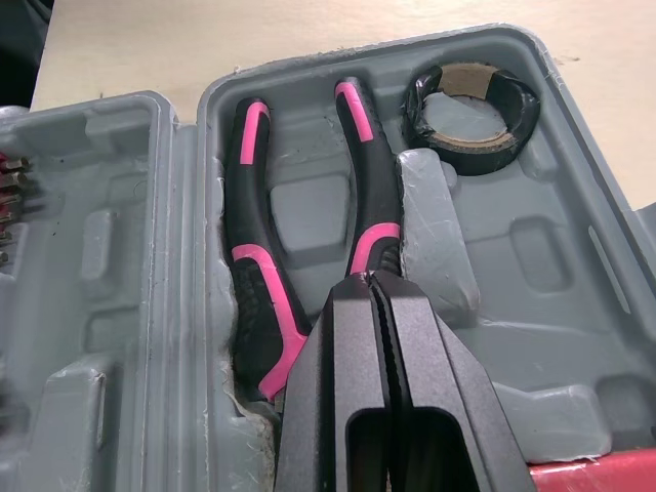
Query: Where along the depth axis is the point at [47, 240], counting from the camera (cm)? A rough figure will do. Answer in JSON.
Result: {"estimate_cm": 15}
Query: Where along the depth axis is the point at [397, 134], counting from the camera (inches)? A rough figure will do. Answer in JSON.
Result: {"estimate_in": 6}
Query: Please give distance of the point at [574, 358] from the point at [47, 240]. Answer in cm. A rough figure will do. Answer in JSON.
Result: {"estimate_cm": 18}
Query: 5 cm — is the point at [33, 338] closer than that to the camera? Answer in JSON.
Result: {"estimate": false}
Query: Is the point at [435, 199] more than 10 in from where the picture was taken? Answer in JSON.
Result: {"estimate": false}
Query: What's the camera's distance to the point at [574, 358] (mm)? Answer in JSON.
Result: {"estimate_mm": 111}
